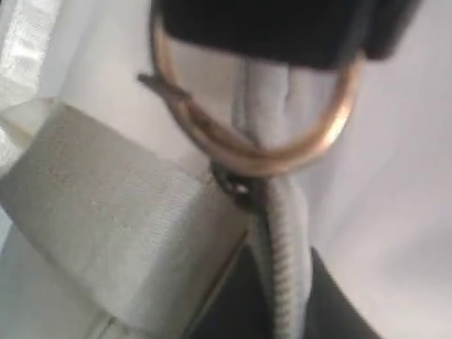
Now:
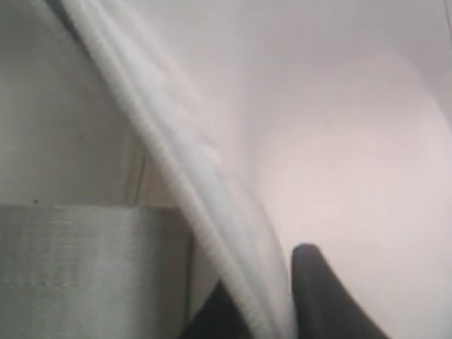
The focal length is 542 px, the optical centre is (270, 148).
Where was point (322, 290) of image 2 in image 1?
on the gripper
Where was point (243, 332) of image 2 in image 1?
on the gripper
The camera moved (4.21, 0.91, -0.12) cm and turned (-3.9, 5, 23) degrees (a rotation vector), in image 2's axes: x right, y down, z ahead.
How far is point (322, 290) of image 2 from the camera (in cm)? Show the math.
Same point in image 1: it moves with the camera, so can't triangulate
Depth ≈ 9.6 cm
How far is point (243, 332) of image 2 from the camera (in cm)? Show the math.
Same point in image 1: it moves with the camera, so can't triangulate
Depth ≈ 8.3 cm
